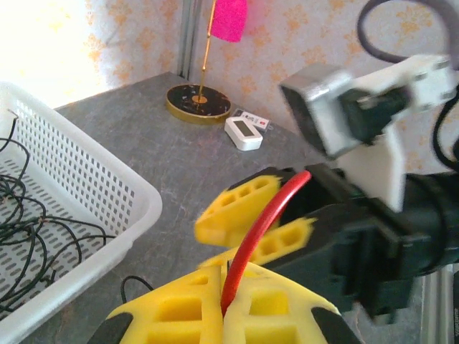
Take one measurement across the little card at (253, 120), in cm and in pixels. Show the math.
Actual size ≈ 8.7 cm
Edge pixels: (233, 112), (267, 126)
Size in pixels = √((267 - 233)² + (126 - 112)²) = 37 px
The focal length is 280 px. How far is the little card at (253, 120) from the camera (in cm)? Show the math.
Distance from the camera = focal length · actual size / size in pixels = 280 · 8.7 / 37 = 65.8 cm
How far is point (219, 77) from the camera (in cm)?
78.5
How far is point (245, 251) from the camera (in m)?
0.07
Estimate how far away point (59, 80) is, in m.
0.54
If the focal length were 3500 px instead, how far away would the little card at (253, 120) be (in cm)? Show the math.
Distance from the camera = focal length · actual size / size in pixels = 3500 · 8.7 / 37 = 823.0 cm
